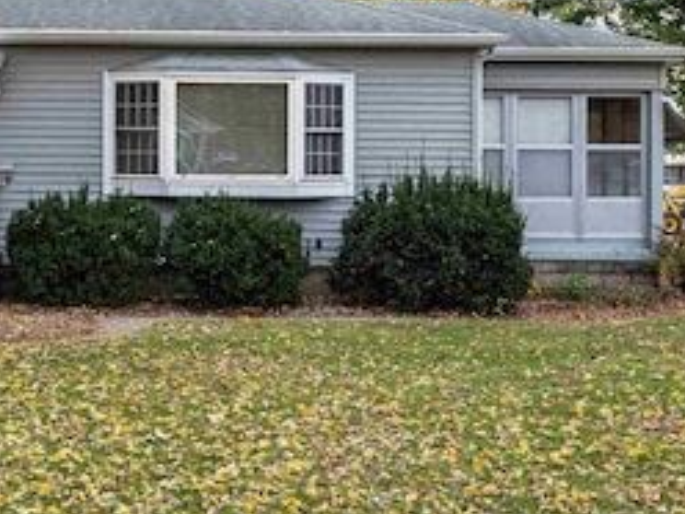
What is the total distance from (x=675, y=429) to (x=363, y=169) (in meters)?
6.51

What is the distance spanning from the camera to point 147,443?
21.9 feet

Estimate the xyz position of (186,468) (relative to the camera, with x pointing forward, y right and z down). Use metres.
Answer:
(6.19, -0.84, 1.12)

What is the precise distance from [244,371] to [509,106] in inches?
270

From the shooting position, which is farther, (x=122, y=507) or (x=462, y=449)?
(x=462, y=449)

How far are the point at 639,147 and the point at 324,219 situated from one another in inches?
172

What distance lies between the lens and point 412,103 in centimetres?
1329

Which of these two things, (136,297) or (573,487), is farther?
(136,297)

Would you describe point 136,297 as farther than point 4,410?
Yes

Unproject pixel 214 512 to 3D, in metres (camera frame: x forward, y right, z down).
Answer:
(5.48, -0.61, 1.19)

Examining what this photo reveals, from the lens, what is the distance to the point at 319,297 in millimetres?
13149

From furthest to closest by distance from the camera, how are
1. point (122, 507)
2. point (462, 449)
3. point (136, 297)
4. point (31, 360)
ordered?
point (136, 297), point (31, 360), point (462, 449), point (122, 507)

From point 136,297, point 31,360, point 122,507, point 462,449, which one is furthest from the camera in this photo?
point 136,297

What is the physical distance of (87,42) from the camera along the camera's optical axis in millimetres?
12361

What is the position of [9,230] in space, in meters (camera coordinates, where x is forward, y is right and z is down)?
(11.99, -3.55, -0.27)

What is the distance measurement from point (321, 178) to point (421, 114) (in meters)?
1.40

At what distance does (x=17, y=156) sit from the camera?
40.8 feet

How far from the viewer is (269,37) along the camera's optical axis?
1252cm

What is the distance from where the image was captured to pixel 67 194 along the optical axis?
12.6 metres

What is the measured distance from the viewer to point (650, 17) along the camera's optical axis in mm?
17924

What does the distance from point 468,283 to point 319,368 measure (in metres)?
3.95

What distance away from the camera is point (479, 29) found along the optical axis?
1439cm

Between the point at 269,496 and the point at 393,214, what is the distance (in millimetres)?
7044
